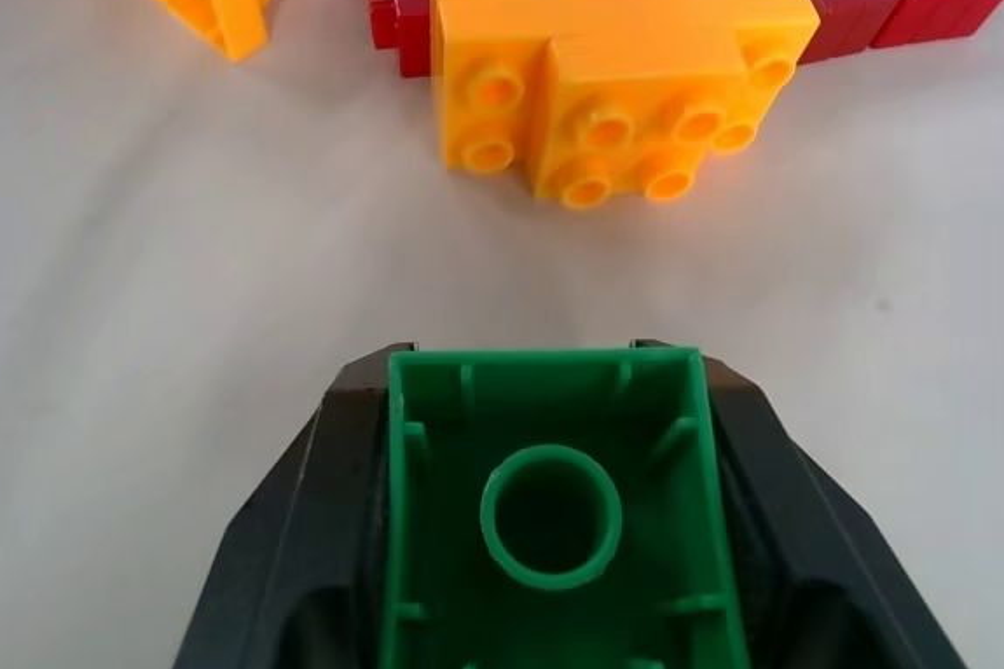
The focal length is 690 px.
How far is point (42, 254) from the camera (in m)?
0.119
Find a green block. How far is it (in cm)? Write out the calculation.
Pixel: (550, 462)
Edge pixels: (390, 533), (723, 526)
Size in pixels = sqrt((723 - 390)**2 + (533 - 526)**2) = 333 px
Actual size ~ 3.1 cm
Distance = focal length * actual size / size in pixels = 690 * 3.1 / 333 = 6.4 cm
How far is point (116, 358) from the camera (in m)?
0.111
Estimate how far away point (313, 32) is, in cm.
14.8
